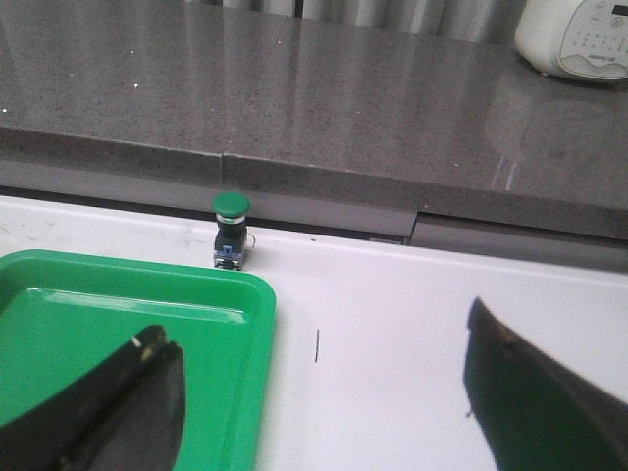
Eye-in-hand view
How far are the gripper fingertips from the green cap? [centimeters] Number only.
37.7

